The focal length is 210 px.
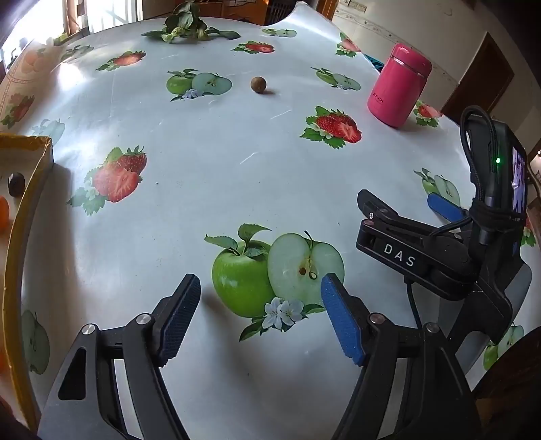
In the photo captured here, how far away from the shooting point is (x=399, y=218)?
0.12 m

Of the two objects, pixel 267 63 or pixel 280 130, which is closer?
pixel 280 130

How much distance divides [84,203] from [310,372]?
23.0 cm

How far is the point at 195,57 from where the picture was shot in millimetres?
260

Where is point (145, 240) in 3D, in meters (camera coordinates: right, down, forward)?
(-0.086, 0.014, 0.138)

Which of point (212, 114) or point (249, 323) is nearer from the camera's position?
point (249, 323)

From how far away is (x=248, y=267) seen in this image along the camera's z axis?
0.14m

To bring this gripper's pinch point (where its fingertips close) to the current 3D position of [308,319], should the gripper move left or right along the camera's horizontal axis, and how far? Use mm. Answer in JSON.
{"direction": "right", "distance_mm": 31}

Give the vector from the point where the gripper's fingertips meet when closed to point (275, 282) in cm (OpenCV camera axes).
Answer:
(1.0, 0.5, 0.2)

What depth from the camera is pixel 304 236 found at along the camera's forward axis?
0.15 meters

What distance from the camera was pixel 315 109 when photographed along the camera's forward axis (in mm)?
238

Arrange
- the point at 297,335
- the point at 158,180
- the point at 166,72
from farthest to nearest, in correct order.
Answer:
1. the point at 166,72
2. the point at 158,180
3. the point at 297,335

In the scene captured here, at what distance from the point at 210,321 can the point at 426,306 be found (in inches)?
7.24

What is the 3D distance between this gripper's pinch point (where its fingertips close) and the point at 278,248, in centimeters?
2.5

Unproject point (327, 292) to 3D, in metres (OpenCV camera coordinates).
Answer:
(0.037, 0.039, 0.106)

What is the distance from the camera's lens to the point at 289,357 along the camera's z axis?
0.11 meters

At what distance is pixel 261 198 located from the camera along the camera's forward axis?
165 millimetres

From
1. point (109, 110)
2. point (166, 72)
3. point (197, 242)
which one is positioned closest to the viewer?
point (197, 242)

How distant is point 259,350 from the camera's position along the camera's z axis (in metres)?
0.11

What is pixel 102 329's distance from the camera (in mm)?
101

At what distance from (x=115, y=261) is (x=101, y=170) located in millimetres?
102

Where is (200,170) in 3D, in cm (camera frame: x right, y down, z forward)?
(-5.2, -4.5, 17.3)

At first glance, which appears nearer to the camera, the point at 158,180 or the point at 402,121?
the point at 158,180

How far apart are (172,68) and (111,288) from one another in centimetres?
30.8

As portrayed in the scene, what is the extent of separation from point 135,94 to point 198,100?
96 millimetres

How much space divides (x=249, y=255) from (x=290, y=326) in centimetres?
5.5

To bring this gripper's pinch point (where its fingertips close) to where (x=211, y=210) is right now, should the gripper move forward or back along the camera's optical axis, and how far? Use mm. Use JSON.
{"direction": "forward", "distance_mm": 25}
